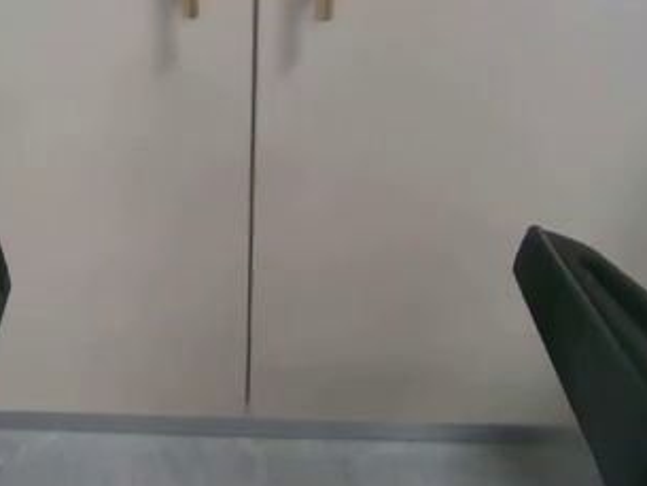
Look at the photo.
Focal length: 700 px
The distance separating pixel (13, 111) and the cabinet doors at (249, 130) is roughly 6in.
distance from pixel (170, 198) to pixel (476, 11) is roughly 9in
The cabinet doors at (249, 130) is at a depth of 19in.
The distance from the camera to pixel (461, 363) is 26in.
When pixel (476, 11) and pixel (170, 198) are compared by distance to the camera, the closer is pixel (476, 11).
The vector from pixel (611, 136) to pixel (461, 363) has a length of 10in.
Seen from the camera, pixel (247, 470) lies at a depth of 31in.
